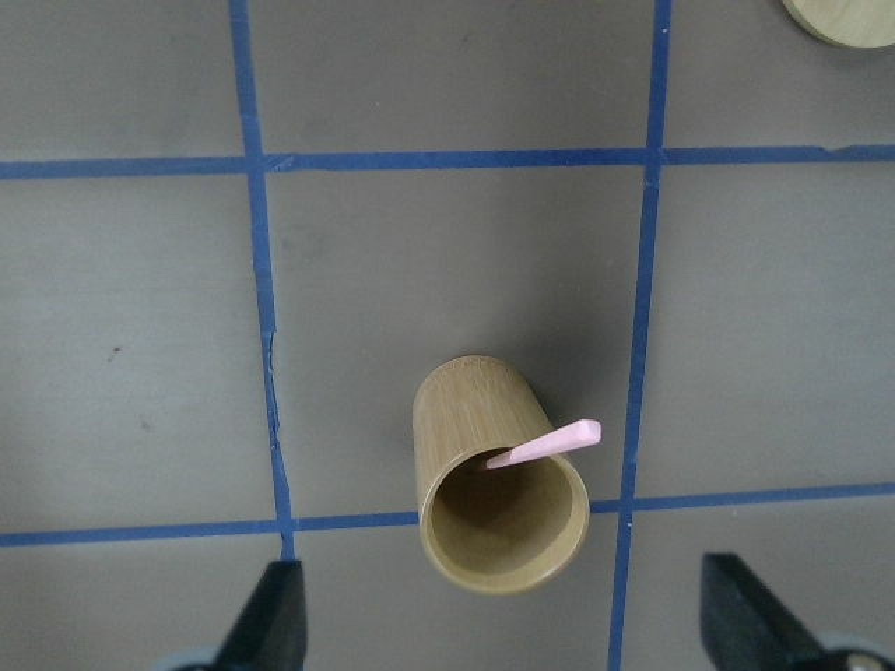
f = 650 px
Input: The cup located at column 501, row 530 width? Reply in plain English.
Output: Something like 7.6 centimetres.
Input: Camera distance of the cup located at column 501, row 530? Reply in plain English.
Output: About 36.0 centimetres from the camera.
